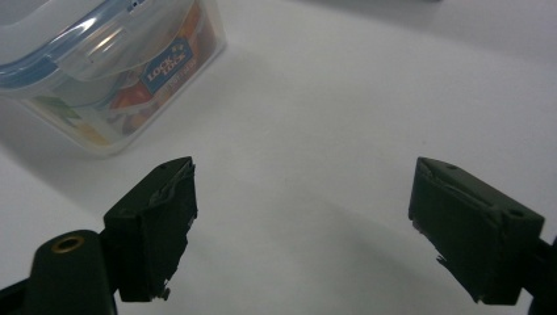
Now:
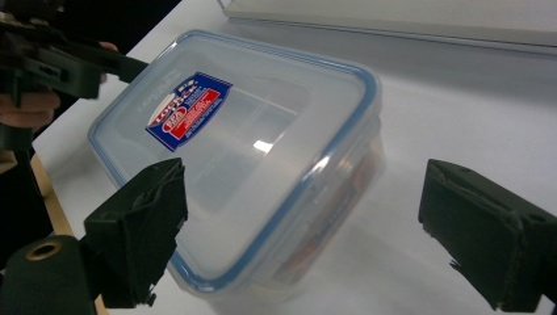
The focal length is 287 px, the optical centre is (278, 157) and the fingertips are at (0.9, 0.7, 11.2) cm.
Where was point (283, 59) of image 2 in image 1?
out of view
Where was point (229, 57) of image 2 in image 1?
out of view
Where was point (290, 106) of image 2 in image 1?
out of view
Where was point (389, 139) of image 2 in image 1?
[228, 21]
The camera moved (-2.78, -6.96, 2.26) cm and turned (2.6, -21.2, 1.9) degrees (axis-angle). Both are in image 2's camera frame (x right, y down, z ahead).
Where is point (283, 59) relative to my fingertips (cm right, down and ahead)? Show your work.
Same point in image 1: out of view, so can't triangulate
Estimated depth ≈ 15.7 cm
Right of the camera = (x − centre x) × depth / focal length = (283 − 278) × 15.7 / 287 = 0.3 cm
Down from the camera = (y − centre y) × depth / focal length = (59 − 157) × 15.7 / 287 = -5.4 cm
Offset = (right, down, depth) − fingertips = (0.3, -5.4, 15.7) − (0.9, 0.7, 11.2) = (-0.6, -6.1, 4.5) cm
Between the fingers? no
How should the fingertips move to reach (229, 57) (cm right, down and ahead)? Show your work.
Same point in image 1: out of view, so can't triangulate
Estimated depth ≈ 18.3 cm
Right of the camera = (x − centre x) × depth / focal length = (229 − 278) × 18.3 / 287 = -3.1 cm
Down from the camera = (y − centre y) × depth / focal length = (57 − 157) × 18.3 / 287 = -6.4 cm
Offset = (right, down, depth) − fingertips = (-3.1, -6.4, 18.3) − (0.9, 0.7, 11.2) = (-4.0, -7.1, 7.1) cm
Between the fingers? no
